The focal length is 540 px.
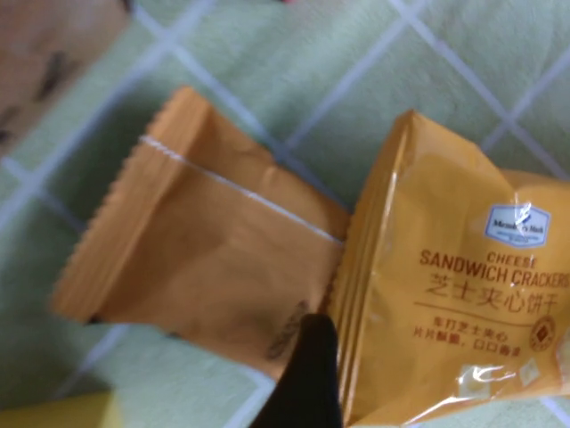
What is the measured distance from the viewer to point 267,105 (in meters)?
0.195

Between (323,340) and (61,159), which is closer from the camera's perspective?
(323,340)

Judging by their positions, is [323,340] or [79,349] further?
[79,349]

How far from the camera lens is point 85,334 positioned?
18.5 centimetres

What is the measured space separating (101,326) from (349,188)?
10.0 cm

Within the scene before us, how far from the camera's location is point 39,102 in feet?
0.598

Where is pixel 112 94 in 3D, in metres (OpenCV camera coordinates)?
(-0.059, -0.044, 0.189)

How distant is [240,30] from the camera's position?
19.3cm

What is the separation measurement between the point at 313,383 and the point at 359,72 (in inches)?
5.51

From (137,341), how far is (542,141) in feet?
0.535

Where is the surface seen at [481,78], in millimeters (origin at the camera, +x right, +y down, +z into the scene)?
(73, -52, 199)

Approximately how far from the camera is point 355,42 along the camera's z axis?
0.196 m

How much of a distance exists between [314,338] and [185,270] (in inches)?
3.45

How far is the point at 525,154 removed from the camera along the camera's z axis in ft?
0.658

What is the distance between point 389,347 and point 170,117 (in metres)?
0.101

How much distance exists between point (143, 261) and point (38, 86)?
6.7cm

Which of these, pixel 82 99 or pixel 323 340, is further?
pixel 82 99

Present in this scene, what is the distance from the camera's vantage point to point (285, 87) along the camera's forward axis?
19.5 centimetres

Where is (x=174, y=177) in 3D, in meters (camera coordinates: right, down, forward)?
(-0.036, -0.014, 0.178)

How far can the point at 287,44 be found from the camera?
0.195 m

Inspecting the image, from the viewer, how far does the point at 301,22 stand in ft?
0.640
